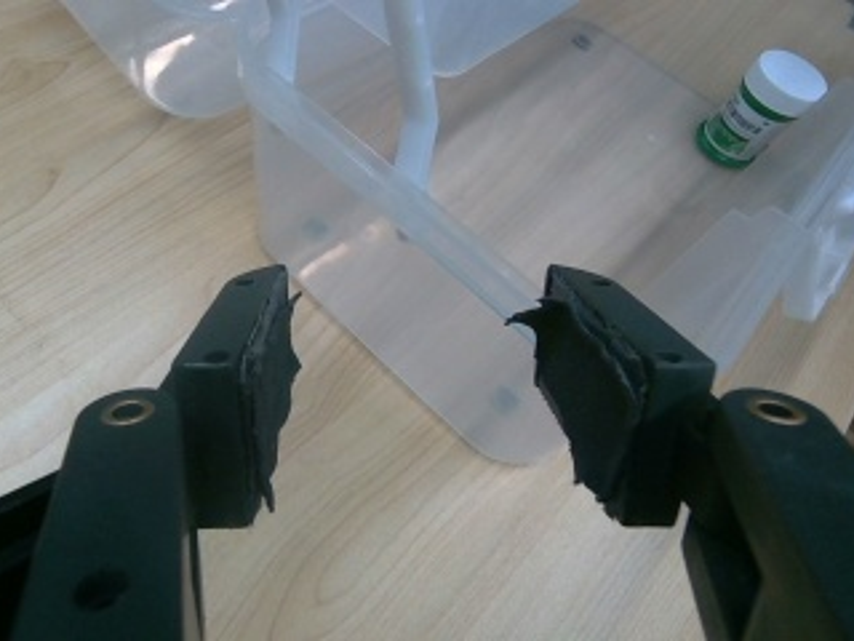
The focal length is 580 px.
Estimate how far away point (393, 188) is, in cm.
17.1
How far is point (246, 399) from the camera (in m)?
0.08
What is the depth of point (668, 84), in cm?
38.7
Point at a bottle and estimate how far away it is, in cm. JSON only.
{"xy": [783, 86], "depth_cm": 30.9}
